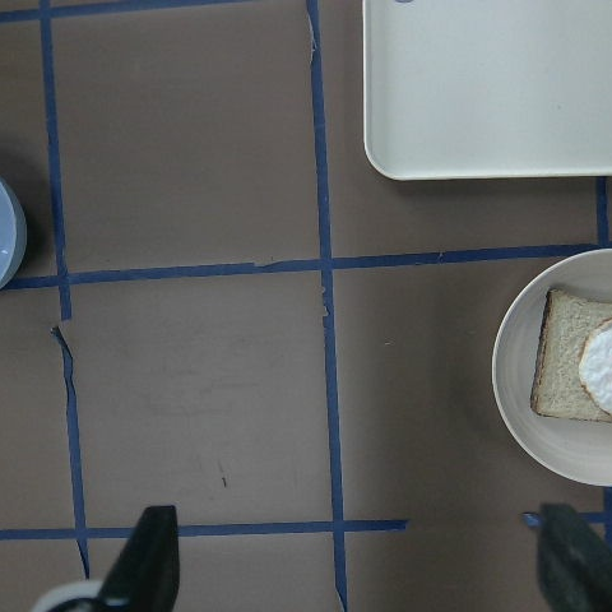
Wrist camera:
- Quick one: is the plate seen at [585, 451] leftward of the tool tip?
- nope
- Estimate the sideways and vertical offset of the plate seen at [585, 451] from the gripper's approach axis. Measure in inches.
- Move the gripper 9.1 inches to the right and 4.1 inches down.
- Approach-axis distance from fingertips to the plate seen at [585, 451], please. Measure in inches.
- Something like 13.5 inches.
